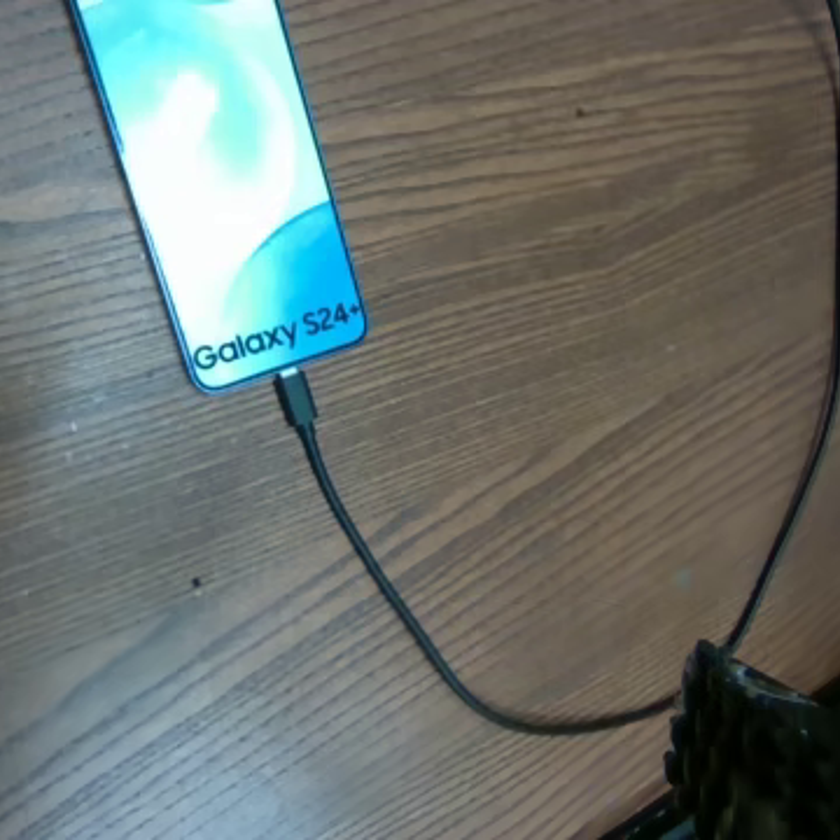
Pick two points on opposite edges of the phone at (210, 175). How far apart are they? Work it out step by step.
Actual span ~ 7.4 cm
Edges: (134, 199), (317, 142)
Apparent span = sqrt((317 - 134)**2 + (199 - 142)**2) = 192 px
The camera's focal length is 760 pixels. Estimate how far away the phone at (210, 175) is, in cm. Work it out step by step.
Depth = focal length * actual span / apparent span = 760 * 7.4 / 192 = 29.3 cm
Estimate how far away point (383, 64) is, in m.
0.310
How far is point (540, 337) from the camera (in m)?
0.349
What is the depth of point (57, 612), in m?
0.278
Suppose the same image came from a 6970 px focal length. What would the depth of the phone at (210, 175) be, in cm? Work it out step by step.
Depth = focal length * actual span / apparent span = 6970 * 7.4 / 192 = 268.6 cm
